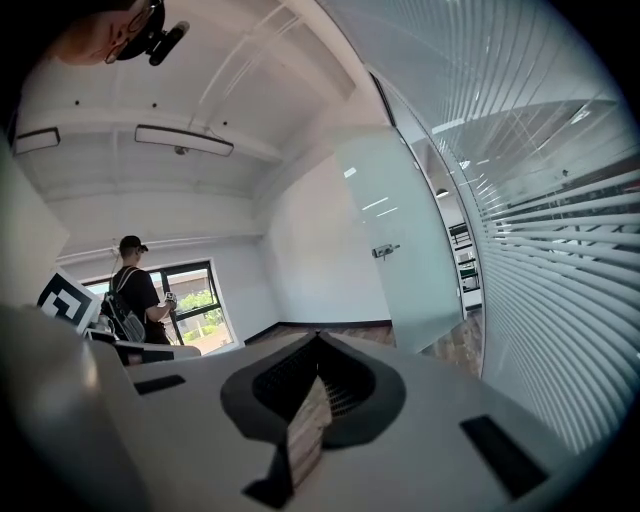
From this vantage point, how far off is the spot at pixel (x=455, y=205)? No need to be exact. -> 5 ft
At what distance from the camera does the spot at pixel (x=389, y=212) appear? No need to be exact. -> 4 ft
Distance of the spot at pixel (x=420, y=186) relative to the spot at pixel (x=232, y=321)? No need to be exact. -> 11 ft
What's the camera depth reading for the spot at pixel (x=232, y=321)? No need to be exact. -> 8 ft
